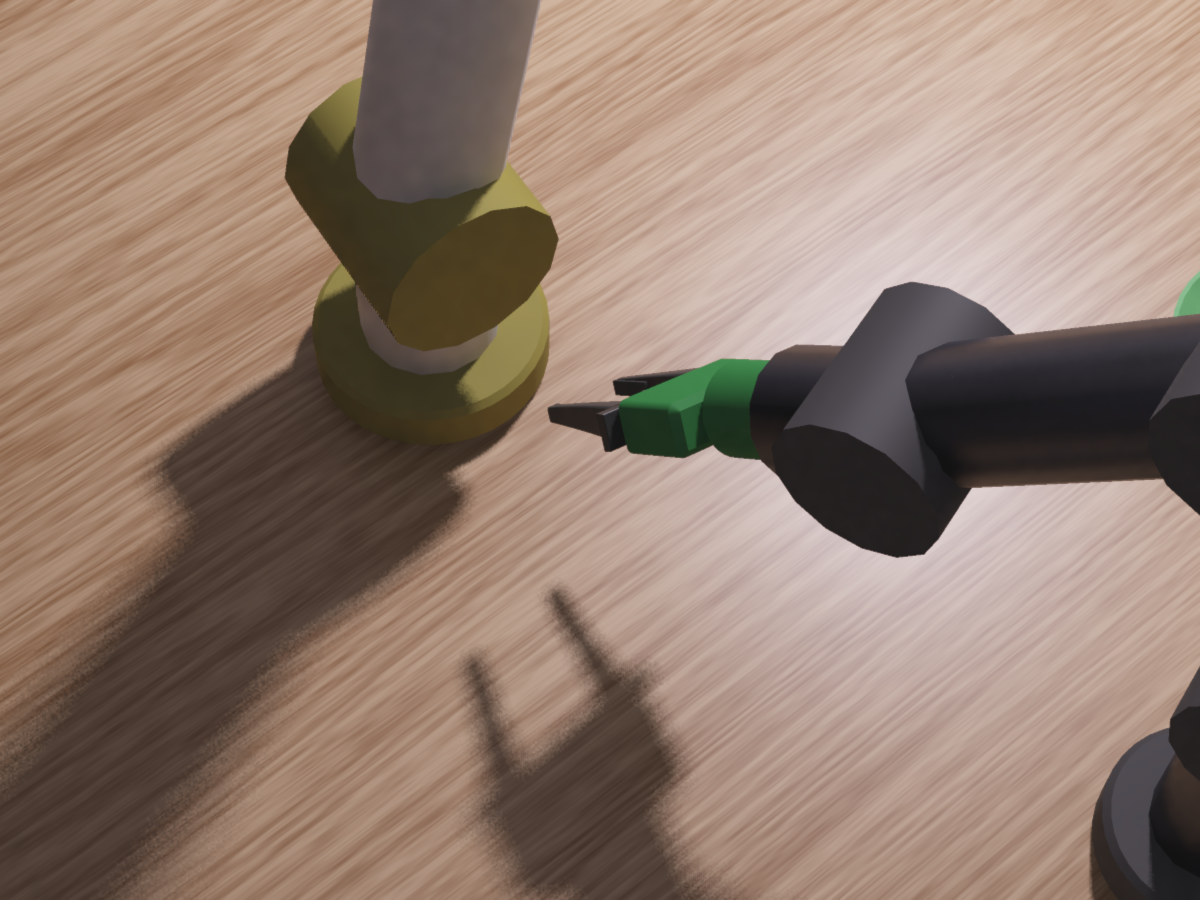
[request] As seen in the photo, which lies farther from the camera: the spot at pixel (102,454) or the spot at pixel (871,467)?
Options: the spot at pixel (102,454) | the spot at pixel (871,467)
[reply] the spot at pixel (102,454)
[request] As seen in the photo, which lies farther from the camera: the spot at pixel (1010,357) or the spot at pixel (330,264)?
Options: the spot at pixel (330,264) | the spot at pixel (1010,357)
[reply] the spot at pixel (330,264)
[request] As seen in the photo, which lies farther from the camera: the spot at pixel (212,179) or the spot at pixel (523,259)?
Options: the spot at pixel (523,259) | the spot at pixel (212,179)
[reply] the spot at pixel (212,179)
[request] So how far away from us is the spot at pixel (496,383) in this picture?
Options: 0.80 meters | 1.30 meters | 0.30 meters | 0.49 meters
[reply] 1.30 meters
